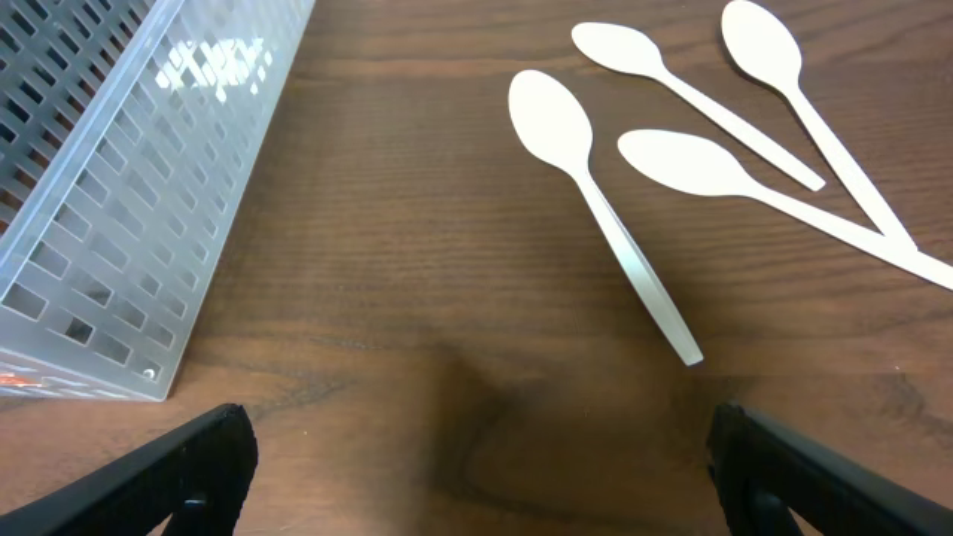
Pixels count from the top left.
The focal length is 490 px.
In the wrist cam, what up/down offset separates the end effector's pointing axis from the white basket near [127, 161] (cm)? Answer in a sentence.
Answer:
Offset is 3.4 centimeters up.
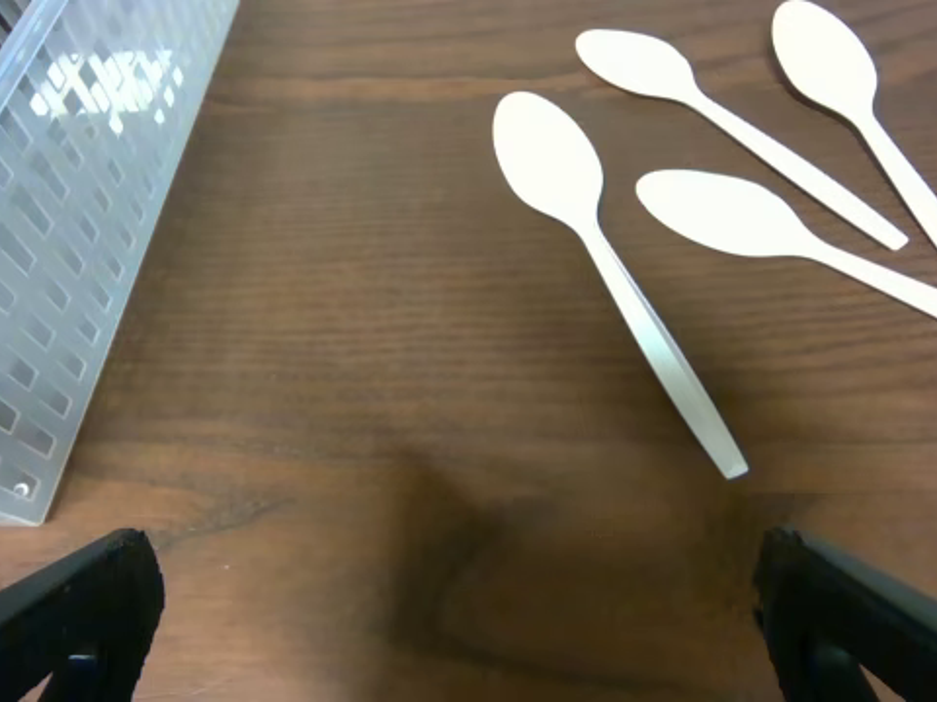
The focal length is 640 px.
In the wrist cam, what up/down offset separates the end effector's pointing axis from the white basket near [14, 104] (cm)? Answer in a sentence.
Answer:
Offset is 6.0 centimeters up.
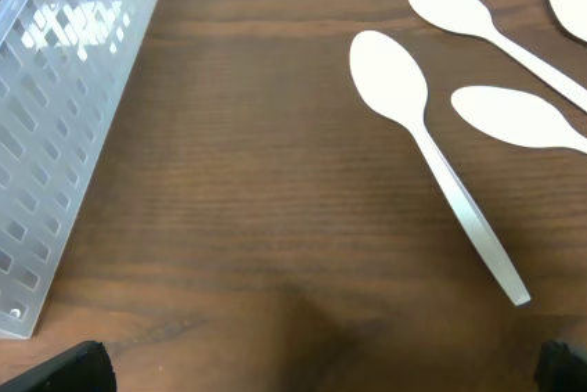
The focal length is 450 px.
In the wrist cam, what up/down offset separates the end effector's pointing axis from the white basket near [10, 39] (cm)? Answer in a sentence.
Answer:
Offset is 6.0 centimeters up.
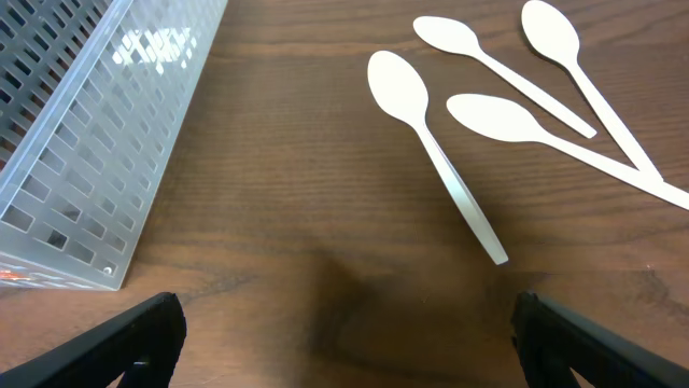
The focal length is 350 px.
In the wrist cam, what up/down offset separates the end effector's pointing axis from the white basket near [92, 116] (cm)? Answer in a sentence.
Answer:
Offset is 3.4 centimeters up.
